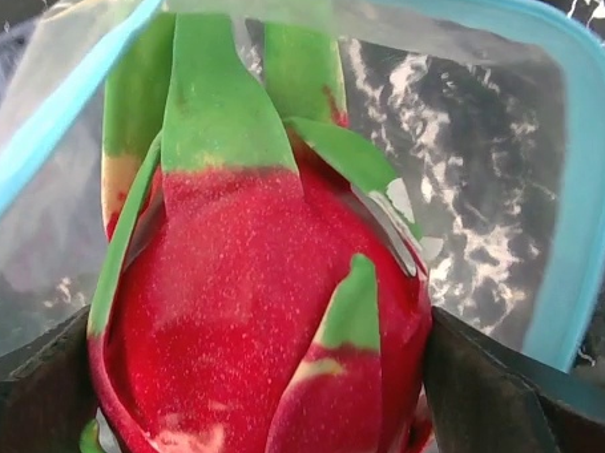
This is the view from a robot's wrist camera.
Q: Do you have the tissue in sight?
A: nope
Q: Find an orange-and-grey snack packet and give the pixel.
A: no orange-and-grey snack packet visible
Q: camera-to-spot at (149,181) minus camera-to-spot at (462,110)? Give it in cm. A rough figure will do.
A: -16
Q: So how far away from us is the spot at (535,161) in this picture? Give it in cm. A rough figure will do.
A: 30
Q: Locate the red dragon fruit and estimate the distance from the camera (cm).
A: (254,272), 12 centimeters
